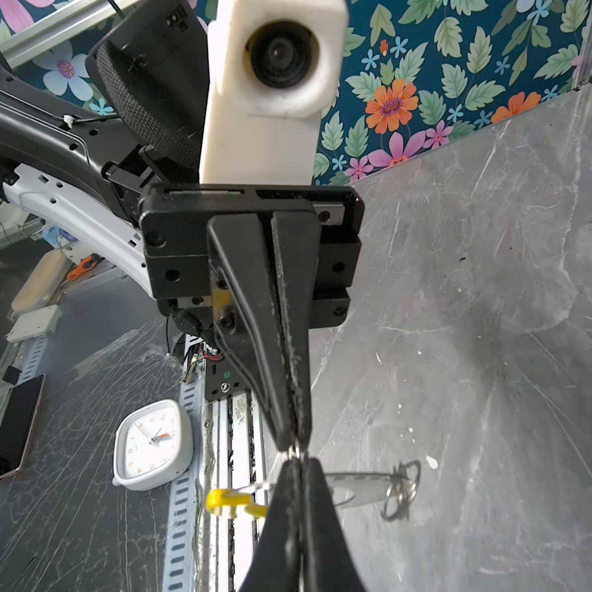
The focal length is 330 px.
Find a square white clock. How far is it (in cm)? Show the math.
Pixel: (152, 444)
Endpoints: (115, 445), (193, 445)
Size in pixels = 193 - 115 = 78 px
Physical size ≈ 10.3 cm
Depth = focal length * physical size / size in pixels = 330 * 10.3 / 78 = 43.6 cm
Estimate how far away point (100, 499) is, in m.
0.447
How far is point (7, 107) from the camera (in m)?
0.257
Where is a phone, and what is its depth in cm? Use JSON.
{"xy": [14, 430], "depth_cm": 56.2}
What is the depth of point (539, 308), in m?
0.405
